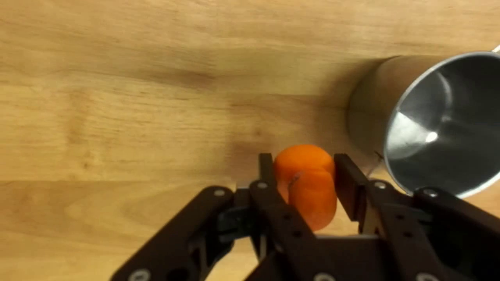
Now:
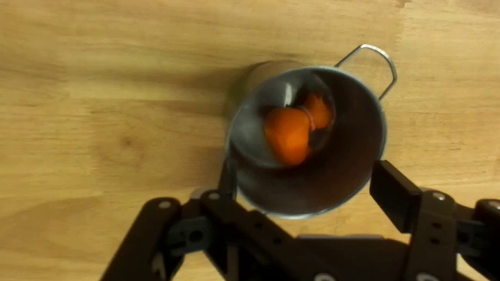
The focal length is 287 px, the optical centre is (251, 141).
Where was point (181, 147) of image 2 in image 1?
[304, 138]
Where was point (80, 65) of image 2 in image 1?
[227, 63]
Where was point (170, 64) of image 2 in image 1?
[304, 61]
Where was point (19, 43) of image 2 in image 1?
[180, 44]
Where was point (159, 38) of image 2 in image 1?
[297, 38]
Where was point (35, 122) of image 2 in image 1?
[185, 113]
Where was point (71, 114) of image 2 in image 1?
[215, 107]
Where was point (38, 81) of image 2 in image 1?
[191, 77]
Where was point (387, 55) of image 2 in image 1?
out of view
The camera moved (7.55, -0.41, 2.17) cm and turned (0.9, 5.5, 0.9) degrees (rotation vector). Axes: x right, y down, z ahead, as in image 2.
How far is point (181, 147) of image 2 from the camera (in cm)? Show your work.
In image 1: (304, 138)
Lens distortion: small
With the camera's turn undone = (304, 138) rotated by (-0.9, -5.5, -0.9) degrees = (276, 142)
Parallax in x = 276 - 181 = 95 px
Pixels from centre = 276 - 251 = 25 px
Depth = (focal length × move right - pixels from centre × move ahead) / parallax = (287 × 7.55 - 25 × 2.17) / 95 = (2166.85 - 54.25) / 95 = 2112.6 / 95 = 22.2 cm
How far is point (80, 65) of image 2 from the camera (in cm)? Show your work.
In image 1: (227, 63)
Lens distortion: small
With the camera's turn undone = (227, 63) rotated by (-0.9, -5.5, -0.9) degrees = (198, 67)
Parallax in x = 198 - 80 = 118 px
Pixels from centre = 198 - 251 = -53 px
Depth = (focal length × move right - pixels from centre × move ahead) / parallax = (287 × 7.55 - (-53) × 2.17) / 118 = (2166.85 - (-115.01)) / 118 = 2281.86 / 118 = 19.3 cm
